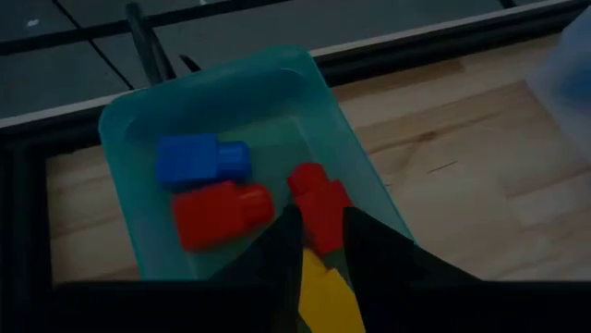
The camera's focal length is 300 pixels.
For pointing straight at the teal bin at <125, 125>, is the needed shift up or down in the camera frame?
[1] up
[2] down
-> [1]
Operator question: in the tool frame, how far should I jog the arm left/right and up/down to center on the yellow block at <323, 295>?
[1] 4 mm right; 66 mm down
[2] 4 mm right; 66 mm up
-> [1]
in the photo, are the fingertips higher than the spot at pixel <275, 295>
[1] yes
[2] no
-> [1]
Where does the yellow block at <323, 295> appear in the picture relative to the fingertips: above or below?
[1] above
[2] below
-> [2]
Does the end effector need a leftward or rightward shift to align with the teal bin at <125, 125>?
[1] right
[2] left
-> [2]
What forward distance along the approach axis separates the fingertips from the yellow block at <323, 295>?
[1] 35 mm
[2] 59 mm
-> [1]
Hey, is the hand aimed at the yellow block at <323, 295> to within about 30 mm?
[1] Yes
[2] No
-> [2]
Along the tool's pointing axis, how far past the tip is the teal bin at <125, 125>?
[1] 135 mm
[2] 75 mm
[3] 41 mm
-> [2]
